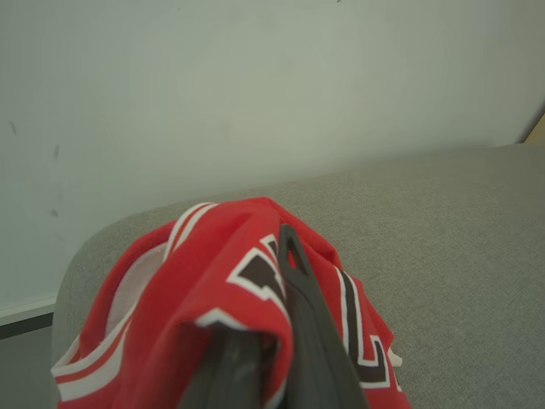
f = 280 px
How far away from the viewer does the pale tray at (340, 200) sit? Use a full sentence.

I can't answer that: there isn't a pale tray in the photo.

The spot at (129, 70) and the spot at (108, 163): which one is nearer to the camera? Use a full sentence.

Comparing the spot at (129, 70) and the spot at (108, 163), the smaller distance from the camera belongs to the spot at (129, 70).

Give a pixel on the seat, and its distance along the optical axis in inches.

(490, 256), 8.9 in

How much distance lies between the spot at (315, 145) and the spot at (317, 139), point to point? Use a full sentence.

From the spot at (315, 145) to the spot at (317, 139) it is 0.4 in.

